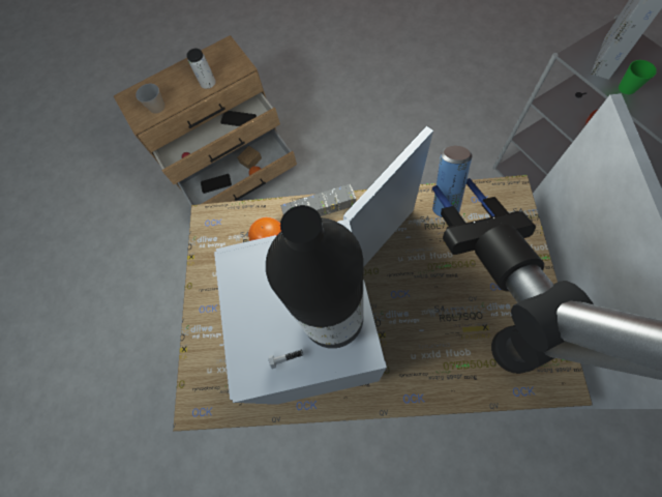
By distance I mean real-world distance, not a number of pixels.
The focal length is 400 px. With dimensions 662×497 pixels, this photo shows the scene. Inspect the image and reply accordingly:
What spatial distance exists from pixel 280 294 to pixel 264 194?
5.742 ft

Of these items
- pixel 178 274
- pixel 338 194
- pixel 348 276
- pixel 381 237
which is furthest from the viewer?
pixel 178 274

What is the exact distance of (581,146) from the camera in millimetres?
836

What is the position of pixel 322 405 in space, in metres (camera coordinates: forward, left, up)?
(0.804, 0.018, -0.316)

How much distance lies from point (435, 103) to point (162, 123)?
4.599 ft

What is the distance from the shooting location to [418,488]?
1.507 metres

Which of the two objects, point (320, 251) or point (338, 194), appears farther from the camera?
point (338, 194)

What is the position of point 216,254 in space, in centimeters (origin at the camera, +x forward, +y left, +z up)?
(62.1, 17.8, -0.9)

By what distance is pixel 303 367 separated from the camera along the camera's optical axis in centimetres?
54.7

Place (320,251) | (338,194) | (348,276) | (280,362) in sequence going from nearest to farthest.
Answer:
(320,251) < (348,276) < (280,362) < (338,194)

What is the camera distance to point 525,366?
769mm

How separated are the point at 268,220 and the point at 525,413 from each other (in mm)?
1341

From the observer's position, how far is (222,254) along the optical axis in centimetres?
62.0

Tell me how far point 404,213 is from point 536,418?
1.185 metres

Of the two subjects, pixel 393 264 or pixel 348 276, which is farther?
pixel 393 264

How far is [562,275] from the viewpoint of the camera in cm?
95.7

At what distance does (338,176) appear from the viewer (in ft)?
6.695

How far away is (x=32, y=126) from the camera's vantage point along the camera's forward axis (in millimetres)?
2325

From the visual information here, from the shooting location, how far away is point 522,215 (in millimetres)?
652

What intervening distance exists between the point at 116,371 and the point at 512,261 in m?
1.773

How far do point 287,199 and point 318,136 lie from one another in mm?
1254

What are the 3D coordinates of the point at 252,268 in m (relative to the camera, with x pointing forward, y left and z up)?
(0.607, 0.119, -0.031)

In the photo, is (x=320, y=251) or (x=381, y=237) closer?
(x=320, y=251)
